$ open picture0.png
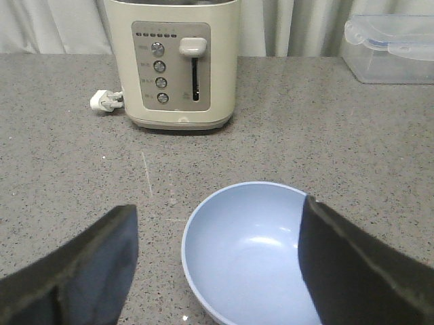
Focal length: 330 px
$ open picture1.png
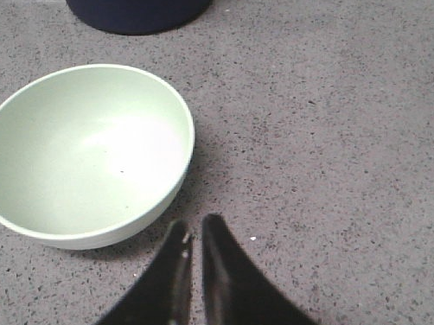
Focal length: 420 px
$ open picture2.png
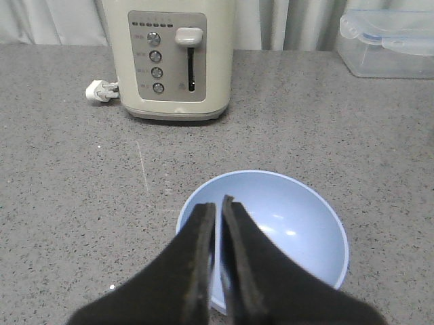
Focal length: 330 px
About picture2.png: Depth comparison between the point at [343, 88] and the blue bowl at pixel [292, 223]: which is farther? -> The point at [343, 88]
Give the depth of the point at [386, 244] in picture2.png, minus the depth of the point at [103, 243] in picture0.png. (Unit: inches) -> 9 inches
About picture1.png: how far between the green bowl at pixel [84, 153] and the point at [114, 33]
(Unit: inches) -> 6 inches
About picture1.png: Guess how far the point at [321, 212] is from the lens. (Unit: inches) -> 12 inches
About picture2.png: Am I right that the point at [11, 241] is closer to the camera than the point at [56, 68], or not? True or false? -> True
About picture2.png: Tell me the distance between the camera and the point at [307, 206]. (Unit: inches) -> 12 inches
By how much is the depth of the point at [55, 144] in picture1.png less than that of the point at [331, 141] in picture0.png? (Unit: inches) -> 5 inches
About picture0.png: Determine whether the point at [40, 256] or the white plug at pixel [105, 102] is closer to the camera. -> The point at [40, 256]
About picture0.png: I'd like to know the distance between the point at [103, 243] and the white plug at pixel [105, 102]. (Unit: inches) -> 16 inches
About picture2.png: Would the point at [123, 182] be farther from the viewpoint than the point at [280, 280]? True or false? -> True
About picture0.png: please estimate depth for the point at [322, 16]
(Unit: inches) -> 24 inches
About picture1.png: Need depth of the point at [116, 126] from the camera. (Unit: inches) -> 13 inches
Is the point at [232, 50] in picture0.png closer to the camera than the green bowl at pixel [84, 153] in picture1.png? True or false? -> False
